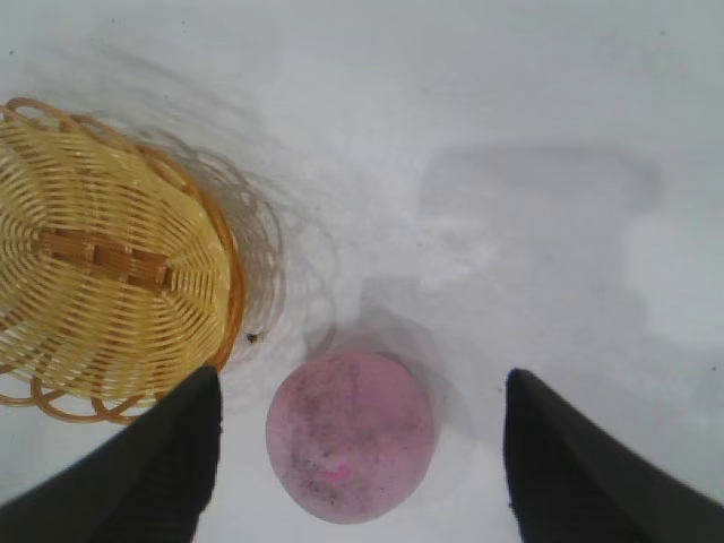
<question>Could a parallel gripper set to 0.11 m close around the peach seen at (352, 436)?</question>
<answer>Yes.</answer>
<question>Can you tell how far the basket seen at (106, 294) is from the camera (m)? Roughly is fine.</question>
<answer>0.26 m.</answer>
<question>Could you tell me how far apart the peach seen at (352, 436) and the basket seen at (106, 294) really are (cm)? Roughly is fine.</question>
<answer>14 cm.</answer>
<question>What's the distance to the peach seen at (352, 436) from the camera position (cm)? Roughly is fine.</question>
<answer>20 cm.</answer>
